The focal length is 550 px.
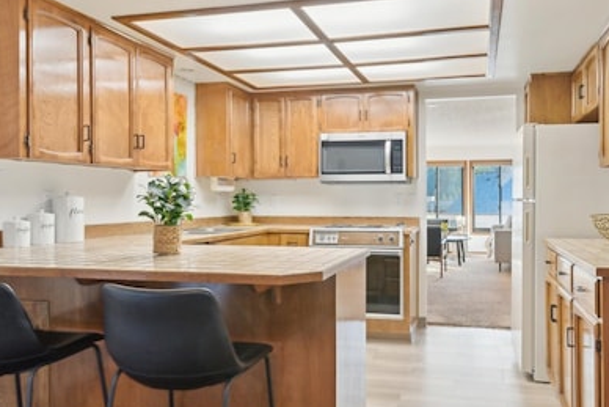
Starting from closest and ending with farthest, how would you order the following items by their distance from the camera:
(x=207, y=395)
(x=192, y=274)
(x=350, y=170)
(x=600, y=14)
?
(x=192, y=274) → (x=207, y=395) → (x=600, y=14) → (x=350, y=170)

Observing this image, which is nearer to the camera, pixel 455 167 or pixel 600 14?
pixel 600 14

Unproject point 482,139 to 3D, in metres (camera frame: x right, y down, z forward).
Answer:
(3.30, -1.19, 9.89)

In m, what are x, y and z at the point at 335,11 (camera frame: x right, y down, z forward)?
(0.16, -0.95, 2.72)

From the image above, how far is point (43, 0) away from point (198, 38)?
82 cm

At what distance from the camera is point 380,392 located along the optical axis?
319cm

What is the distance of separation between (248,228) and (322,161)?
0.87 meters

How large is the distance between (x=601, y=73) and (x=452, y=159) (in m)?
8.23

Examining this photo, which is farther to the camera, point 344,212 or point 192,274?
point 344,212

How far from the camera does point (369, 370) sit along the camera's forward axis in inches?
143

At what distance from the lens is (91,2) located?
9.11 ft

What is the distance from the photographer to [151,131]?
11.7 feet

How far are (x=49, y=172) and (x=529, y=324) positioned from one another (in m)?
2.99

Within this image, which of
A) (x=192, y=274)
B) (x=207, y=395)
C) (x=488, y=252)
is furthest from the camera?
(x=488, y=252)

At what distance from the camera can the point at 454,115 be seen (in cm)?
723

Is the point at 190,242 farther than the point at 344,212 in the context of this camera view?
No

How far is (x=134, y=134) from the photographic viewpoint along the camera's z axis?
339 cm

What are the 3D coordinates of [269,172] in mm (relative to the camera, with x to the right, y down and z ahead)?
(-307, -282, 4977)

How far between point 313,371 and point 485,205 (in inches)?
392

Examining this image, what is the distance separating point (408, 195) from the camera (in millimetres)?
4910

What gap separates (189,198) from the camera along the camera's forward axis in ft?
8.13

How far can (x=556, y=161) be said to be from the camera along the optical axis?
320 centimetres

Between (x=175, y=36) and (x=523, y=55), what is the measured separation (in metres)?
2.18
